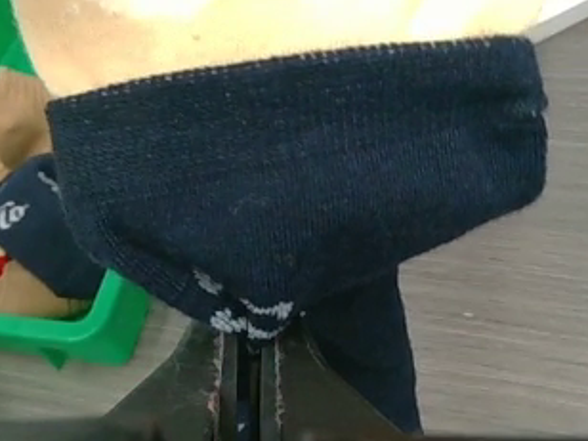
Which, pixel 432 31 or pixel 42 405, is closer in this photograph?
pixel 432 31

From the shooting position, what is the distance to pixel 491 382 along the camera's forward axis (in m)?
0.382

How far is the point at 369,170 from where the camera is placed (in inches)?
4.11

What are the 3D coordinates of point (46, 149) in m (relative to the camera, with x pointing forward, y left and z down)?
(0.526, 0.176, -0.050)

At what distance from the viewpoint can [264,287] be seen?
0.106m

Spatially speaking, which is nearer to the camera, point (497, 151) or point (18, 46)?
point (497, 151)

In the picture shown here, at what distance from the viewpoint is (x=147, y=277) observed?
0.351 feet

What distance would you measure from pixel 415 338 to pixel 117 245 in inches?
12.59

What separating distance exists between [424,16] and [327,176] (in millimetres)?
26

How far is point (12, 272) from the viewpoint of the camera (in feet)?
1.488

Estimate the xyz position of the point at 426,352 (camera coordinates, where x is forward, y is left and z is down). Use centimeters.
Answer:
(39.9, -7.0, 7.0)

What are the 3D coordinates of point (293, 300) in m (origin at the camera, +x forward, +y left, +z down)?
(0.110, 0.000, 0.012)

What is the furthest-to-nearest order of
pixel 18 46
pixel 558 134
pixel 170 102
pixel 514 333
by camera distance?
pixel 18 46 > pixel 558 134 > pixel 514 333 > pixel 170 102

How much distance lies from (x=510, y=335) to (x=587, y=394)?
47 millimetres

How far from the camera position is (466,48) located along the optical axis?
10.3 cm

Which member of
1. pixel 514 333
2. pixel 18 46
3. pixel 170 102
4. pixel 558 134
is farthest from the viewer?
pixel 18 46

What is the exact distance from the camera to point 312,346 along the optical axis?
0.116 metres

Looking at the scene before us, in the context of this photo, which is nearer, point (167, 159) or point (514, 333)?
point (167, 159)

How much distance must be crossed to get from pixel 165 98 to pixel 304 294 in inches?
1.36

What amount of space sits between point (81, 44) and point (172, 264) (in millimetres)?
33

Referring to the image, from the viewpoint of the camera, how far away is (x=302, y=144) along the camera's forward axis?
0.103 meters

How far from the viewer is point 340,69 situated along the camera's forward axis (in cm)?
10.1

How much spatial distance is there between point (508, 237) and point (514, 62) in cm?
34.0
